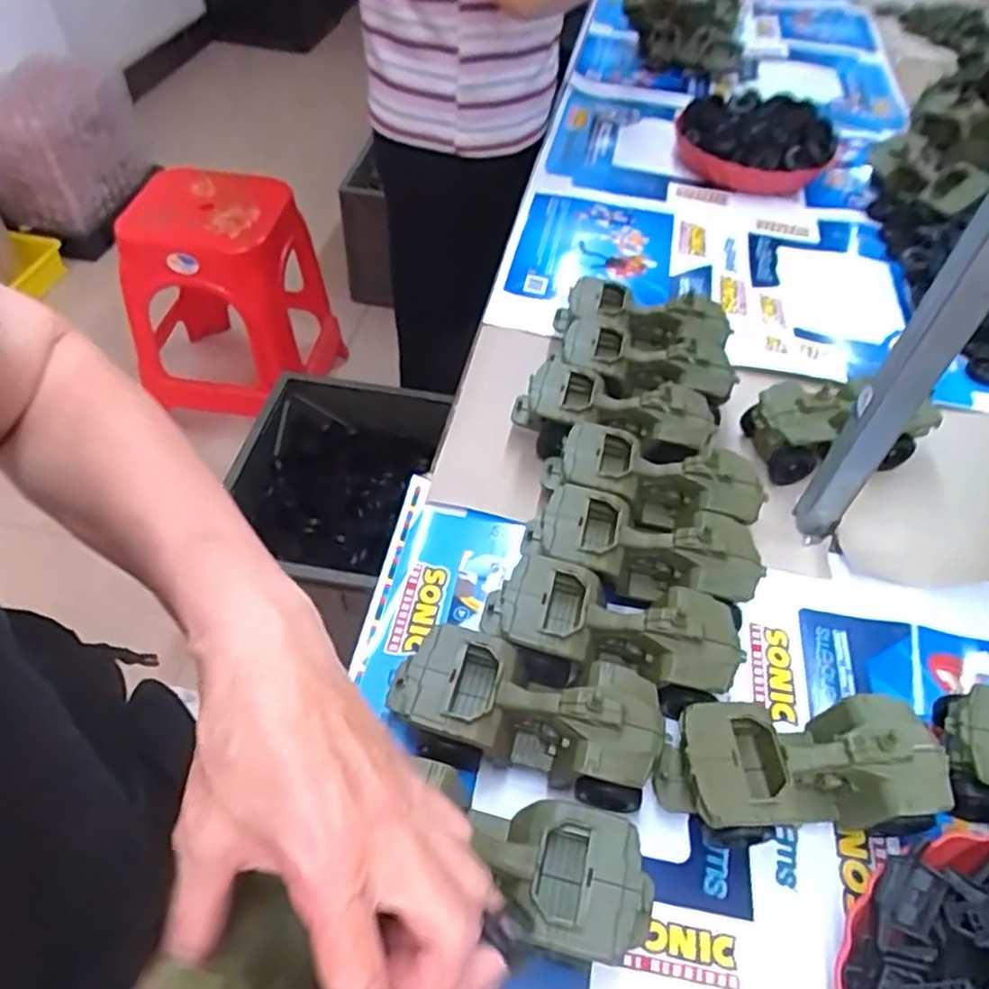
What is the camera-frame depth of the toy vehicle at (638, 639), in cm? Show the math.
Edges: (490, 596), (732, 683)
Actual span across the line of sight ~ 19.7 cm
Span in pixels = sqrt((732 - 490)**2 + (683 - 596)**2) = 257 px
Focal length ~ 710 px
Depth = focal length * actual span / span in pixels = 710 * 19.7 / 257 = 54.4 cm
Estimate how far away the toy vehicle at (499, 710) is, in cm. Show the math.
Edges: (392, 682), (663, 747)
Actual span across the line of sight ~ 19.7 cm
Span in pixels = sqrt((663 - 392)**2 + (747 - 682)**2) = 279 px
Depth = focal length * actual span / span in pixels = 710 * 19.7 / 279 = 50.1 cm
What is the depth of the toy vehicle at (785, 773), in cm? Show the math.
Edges: (652, 778), (949, 763)
Actual span across the line of sight ~ 20.5 cm
Span in pixels = sqrt((949 - 652)**2 + (778 - 763)**2) = 297 px
Depth = focal length * actual span / span in pixels = 710 * 20.5 / 297 = 49.0 cm
